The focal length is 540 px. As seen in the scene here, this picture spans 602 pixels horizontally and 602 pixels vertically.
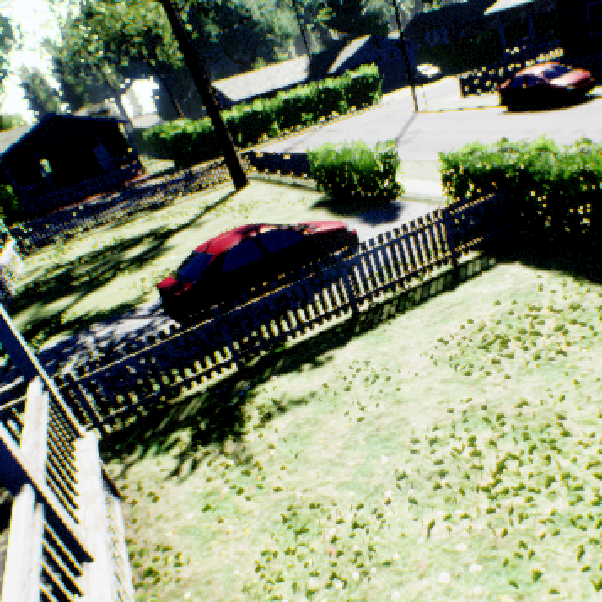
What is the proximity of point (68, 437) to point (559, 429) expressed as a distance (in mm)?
5944

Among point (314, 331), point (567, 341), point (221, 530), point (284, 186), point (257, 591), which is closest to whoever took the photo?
point (257, 591)

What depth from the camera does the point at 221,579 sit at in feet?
18.9

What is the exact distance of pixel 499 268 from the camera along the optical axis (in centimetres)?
1052

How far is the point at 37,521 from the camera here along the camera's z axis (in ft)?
15.0

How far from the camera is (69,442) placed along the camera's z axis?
22.9ft

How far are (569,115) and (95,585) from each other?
23.7 m

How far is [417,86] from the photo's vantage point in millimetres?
56287

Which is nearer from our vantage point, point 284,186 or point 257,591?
point 257,591

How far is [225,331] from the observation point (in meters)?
9.87

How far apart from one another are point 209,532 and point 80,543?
5.96ft

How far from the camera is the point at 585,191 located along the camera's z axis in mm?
9488

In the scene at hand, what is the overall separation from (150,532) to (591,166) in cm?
925

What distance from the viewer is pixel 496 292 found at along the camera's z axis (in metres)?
9.64

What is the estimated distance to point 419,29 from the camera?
72.9m

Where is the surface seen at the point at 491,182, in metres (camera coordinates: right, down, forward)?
(4.32, -2.63, 11.83)

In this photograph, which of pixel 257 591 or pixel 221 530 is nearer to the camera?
pixel 257 591

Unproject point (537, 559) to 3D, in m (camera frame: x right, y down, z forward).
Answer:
(2.17, 2.37, 4.54)

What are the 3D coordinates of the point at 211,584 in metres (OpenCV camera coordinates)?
(-0.93, 3.04, 5.75)

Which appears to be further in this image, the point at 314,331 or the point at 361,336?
the point at 314,331

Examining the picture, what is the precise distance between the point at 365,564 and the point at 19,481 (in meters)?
3.21

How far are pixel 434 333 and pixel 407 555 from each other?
14.9ft

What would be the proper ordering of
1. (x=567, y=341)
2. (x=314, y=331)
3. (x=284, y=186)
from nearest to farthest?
(x=567, y=341)
(x=314, y=331)
(x=284, y=186)
